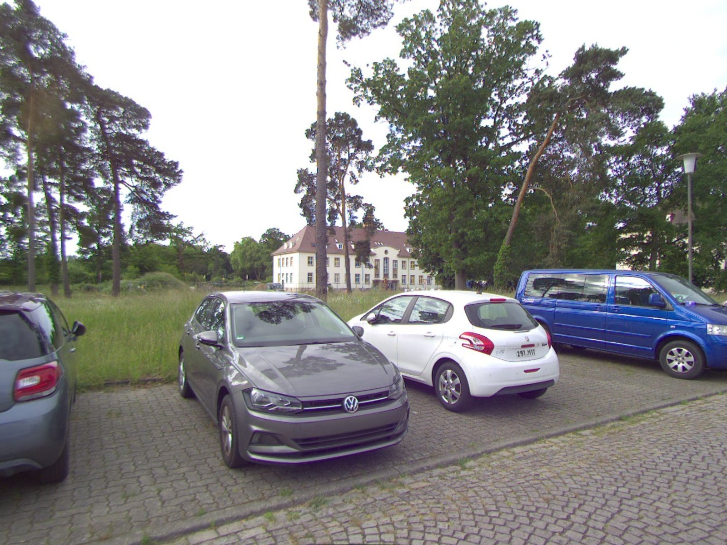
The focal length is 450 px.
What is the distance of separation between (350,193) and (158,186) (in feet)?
70.7

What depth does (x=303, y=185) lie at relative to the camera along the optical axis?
53145 mm

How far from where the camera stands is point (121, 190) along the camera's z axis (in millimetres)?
41509

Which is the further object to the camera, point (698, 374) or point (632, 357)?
point (632, 357)

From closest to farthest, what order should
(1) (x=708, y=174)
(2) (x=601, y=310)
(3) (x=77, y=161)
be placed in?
(2) (x=601, y=310)
(3) (x=77, y=161)
(1) (x=708, y=174)

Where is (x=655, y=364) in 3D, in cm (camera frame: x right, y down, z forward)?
(591, 178, 911)

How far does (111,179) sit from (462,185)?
104 ft

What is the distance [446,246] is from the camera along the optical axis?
138 ft

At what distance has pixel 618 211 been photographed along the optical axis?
47.8m

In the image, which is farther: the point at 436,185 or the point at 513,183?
the point at 513,183

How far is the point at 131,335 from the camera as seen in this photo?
29.2 ft

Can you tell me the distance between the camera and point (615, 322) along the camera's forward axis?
9102 mm

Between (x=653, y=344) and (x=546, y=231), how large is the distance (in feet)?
104

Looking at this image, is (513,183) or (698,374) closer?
(698,374)

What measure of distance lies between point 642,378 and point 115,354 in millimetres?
8891

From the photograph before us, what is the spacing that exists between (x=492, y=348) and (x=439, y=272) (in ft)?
203

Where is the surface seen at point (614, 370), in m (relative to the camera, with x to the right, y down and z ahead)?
(4.68, 1.77, 8.39)

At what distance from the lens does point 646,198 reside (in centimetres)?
3956

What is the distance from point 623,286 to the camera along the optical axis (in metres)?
10.2

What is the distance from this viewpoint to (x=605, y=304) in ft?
30.6

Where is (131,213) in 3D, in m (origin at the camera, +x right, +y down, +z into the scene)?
(-23.04, -5.59, 44.12)

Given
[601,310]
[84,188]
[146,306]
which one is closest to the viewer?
[601,310]

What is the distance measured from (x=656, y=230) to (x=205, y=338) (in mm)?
50710
